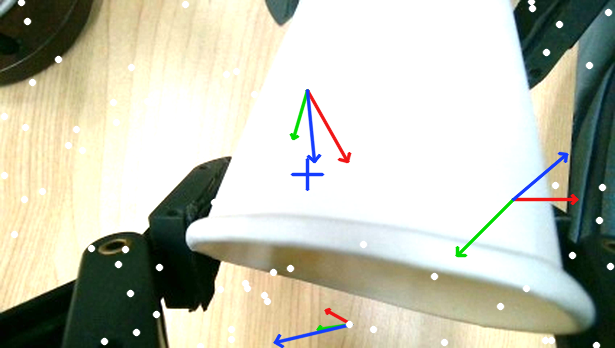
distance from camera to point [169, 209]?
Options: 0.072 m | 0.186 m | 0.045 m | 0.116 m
0.072 m
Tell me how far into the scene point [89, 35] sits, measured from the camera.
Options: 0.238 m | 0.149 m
0.149 m
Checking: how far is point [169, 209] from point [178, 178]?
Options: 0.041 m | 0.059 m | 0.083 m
0.083 m
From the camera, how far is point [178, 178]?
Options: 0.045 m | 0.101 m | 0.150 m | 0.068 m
0.150 m
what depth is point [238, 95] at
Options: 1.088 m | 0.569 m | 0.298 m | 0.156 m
0.156 m
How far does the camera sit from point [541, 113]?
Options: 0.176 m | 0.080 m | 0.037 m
0.176 m
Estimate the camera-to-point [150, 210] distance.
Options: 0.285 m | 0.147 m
0.147 m
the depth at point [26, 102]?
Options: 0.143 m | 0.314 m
0.143 m
